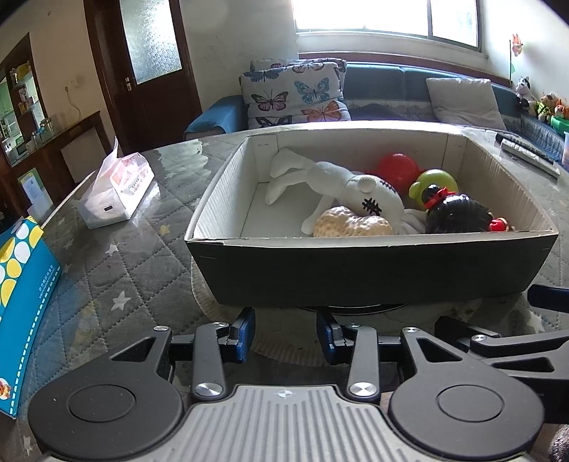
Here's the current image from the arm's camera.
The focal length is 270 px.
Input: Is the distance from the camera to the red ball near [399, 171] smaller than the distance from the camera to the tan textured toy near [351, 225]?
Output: no
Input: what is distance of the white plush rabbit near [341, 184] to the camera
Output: ~9.2 in
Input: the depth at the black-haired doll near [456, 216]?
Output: ~6.6 in
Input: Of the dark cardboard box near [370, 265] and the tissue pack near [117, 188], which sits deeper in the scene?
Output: the tissue pack
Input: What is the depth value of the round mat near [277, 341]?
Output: ~7.2 in
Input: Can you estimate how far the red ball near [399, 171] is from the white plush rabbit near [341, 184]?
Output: ~2.9 in
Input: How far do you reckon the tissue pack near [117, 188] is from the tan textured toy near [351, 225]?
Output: ~12.2 in
